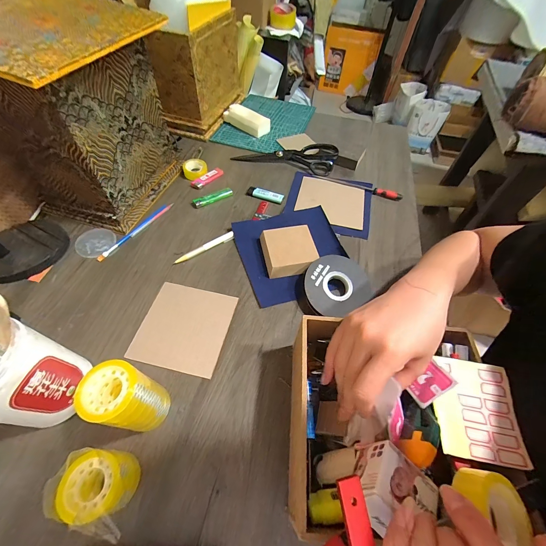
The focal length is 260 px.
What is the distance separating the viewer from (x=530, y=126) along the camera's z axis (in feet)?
2.370

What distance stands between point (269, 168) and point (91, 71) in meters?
0.354

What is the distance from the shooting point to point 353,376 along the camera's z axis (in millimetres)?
238

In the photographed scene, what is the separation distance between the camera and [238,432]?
310mm

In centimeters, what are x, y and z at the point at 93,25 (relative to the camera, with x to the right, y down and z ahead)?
(-23.6, -32.6, 34.5)

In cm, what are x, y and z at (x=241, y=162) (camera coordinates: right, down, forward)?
(-7.6, -26.0, 61.8)

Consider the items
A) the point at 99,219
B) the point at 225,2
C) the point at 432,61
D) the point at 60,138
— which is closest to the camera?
the point at 60,138

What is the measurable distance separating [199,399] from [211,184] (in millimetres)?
418

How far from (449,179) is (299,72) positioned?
1000 mm

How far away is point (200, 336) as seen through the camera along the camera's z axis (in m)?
0.376

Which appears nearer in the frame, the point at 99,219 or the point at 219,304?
the point at 219,304

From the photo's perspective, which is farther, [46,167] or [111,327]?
[46,167]

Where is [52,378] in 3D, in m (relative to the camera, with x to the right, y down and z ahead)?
(-0.223, 0.106, 0.264)

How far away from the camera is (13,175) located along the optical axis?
0.431m

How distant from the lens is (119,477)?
0.248m

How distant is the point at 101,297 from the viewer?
0.401 meters

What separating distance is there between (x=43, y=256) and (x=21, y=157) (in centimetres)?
15.4

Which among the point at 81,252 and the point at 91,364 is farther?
the point at 81,252

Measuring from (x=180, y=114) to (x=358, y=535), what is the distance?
2.537ft

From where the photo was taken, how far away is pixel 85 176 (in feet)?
1.338

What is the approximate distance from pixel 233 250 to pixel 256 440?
292 millimetres

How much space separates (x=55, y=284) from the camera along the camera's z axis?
408 mm

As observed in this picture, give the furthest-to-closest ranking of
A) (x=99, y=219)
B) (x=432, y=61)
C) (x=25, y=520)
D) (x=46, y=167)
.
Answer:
(x=432, y=61)
(x=99, y=219)
(x=46, y=167)
(x=25, y=520)
